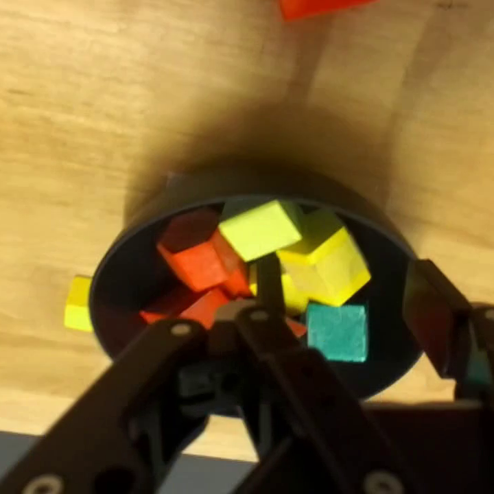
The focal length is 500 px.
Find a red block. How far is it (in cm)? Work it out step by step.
Position in the image: (202, 259)
Edges: (169, 265), (224, 238)
Size in pixels = √((224 - 169)² + (265 - 238)²) = 61 px
Real size ≈ 3.2 cm
Distance from the camera = focal length × real size / size in pixels = 500 × 3.2 / 61 = 26.2 cm
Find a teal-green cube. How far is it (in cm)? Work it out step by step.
Position in the image: (337, 323)
Edges: (307, 331), (367, 334)
Size in pixels = √((367 - 307)² + (334 - 331)²) = 60 px
Real size ≈ 3.3 cm
Distance from the camera = focal length × real size / size in pixels = 500 × 3.3 / 60 = 27.5 cm
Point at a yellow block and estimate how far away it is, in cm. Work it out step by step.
Position in the image: (322, 261)
Edges: (301, 227), (347, 299)
Size in pixels = √((347 - 301)² + (299 - 227)²) = 85 px
Real size ≈ 4.6 cm
Distance from the camera = focal length × real size / size in pixels = 500 × 4.6 / 85 = 27.1 cm
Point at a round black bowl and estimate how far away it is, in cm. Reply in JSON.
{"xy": [132, 275], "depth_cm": 26.7}
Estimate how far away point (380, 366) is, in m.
0.27
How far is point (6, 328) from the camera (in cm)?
35.8
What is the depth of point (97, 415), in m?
0.09
